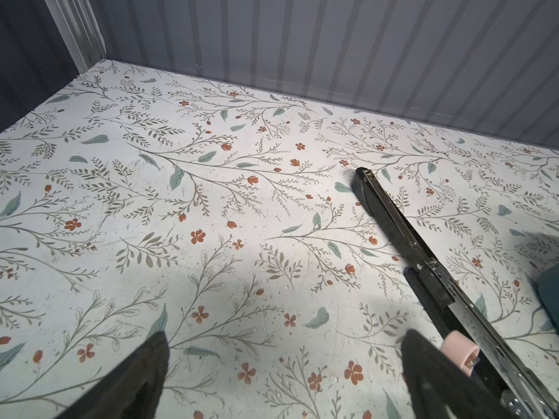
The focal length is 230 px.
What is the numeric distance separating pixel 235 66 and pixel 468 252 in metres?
0.509

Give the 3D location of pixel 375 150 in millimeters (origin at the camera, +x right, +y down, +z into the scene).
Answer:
(168, -96, 407)

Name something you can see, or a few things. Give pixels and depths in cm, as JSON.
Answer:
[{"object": "stapler", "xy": [421, 261], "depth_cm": 25.4}]

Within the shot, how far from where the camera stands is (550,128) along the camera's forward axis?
20.09 inches

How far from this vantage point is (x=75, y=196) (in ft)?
0.898

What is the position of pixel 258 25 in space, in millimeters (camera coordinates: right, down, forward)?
(-39, -316, 433)

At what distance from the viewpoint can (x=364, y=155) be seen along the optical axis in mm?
394

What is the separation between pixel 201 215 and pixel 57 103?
0.994 feet

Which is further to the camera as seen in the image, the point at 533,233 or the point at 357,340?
the point at 533,233

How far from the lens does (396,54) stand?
44.3 centimetres

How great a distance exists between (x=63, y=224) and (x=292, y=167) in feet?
0.908

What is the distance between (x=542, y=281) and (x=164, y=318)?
42.0cm

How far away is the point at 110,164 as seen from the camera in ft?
1.011

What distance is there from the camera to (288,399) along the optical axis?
0.189 m

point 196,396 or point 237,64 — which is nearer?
point 196,396

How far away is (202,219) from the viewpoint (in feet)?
0.913

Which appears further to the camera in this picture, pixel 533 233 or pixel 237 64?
pixel 237 64

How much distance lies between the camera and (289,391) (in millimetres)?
192
